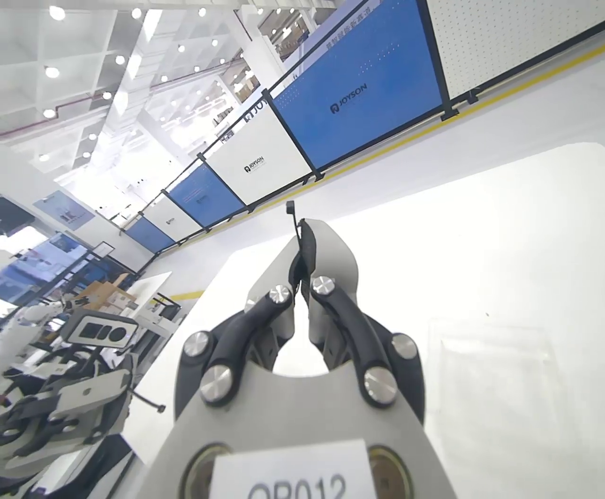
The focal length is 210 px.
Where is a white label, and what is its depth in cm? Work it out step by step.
Position in the image: (324, 470)
Edges: (213, 469), (370, 469)
Span in the image = 370 - 213 = 157 px
Physical span: about 3.3 cm
Distance = focal length * physical span / span in the image = 210 * 3.3 / 157 = 4.4 cm
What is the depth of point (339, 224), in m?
0.575
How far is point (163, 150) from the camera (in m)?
4.625
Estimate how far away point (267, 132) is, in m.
2.123
